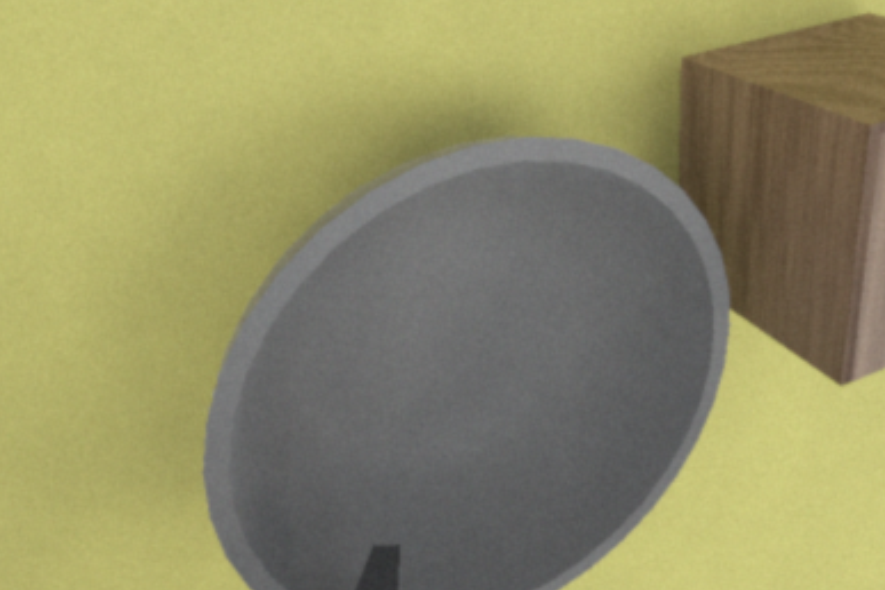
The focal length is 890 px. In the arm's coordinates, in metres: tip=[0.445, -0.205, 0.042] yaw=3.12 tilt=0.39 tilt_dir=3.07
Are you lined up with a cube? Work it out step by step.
Cube: pixel (876, 181)
Where the gripper would land: (583, 441)
Error right in the image ~ 0.025 m
Error up in the image ~ 0.053 m
Image right, in the arm's axes = (cos(yaw), sin(yaw)) = (cos(3.12), sin(3.12)) = (-1.000, 0.022)
Image up, in the arm's axes = (-sin(yaw), cos(yaw)) = (-0.022, -1.000)
Move = error right * image right + error up * image up = 0.025 * (-1.000, 0.022) + 0.053 * (-0.022, -1.000) = (-0.026, -0.052) m
Goal = tip + move = (0.445, -0.205) + (-0.026, -0.052) = (0.419, -0.257) m
Length of the move = sqrt((-0.026)**2 + (-0.052)**2) = 0.058 m
Lined up (within 0.02 m)? 0.058 >= 0.02, so no
